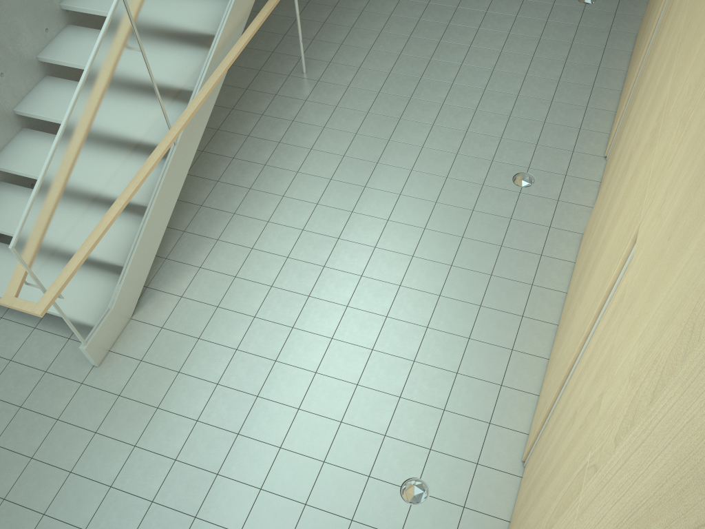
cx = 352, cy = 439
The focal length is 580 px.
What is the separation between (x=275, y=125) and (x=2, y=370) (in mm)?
3331

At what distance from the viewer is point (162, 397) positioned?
424 cm

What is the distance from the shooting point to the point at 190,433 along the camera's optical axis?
161 inches

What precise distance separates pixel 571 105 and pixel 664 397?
5.52 metres

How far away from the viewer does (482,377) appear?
13.7 ft

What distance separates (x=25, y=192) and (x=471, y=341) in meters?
3.85

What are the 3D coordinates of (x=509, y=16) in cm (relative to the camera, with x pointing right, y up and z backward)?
(166, 447, -618)

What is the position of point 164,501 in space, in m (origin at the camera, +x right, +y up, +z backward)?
(-1.24, -0.41, -3.87)

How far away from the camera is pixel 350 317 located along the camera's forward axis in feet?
14.7

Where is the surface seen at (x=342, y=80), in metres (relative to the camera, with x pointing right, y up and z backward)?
(-0.10, 3.58, -5.83)

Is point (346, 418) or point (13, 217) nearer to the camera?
point (346, 418)

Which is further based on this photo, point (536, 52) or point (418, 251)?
point (536, 52)

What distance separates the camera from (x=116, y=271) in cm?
430

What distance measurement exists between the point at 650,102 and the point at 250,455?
9.87 feet

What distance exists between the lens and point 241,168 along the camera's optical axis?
5313 mm

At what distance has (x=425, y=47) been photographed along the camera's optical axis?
6.01 metres

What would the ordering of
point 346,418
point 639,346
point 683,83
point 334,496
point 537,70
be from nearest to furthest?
point 639,346 → point 683,83 → point 334,496 → point 346,418 → point 537,70

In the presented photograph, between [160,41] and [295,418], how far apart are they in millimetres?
2749

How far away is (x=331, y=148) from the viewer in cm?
538

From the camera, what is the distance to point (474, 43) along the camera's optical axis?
19.7ft

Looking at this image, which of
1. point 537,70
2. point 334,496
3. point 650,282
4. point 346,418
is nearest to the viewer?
point 650,282

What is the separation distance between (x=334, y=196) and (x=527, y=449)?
9.39 feet

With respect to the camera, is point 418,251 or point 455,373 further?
point 418,251
